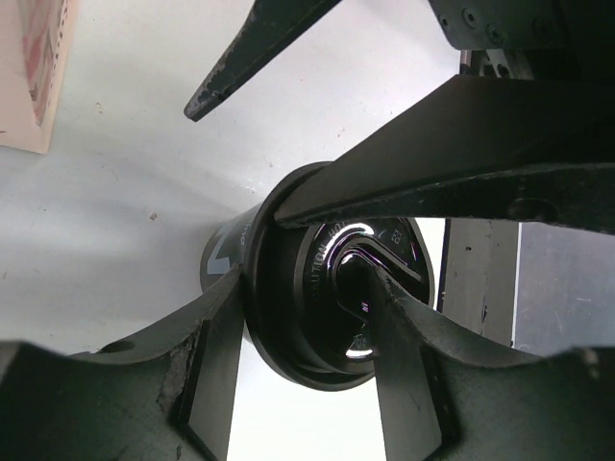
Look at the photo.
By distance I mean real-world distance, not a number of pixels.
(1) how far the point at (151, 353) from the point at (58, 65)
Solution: 17 cm.
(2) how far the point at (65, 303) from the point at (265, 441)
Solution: 14 cm.
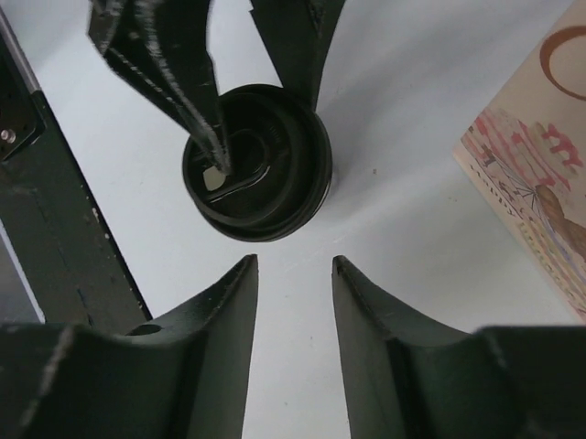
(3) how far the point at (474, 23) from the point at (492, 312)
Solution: 21 cm.
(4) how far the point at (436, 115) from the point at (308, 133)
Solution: 13 cm.
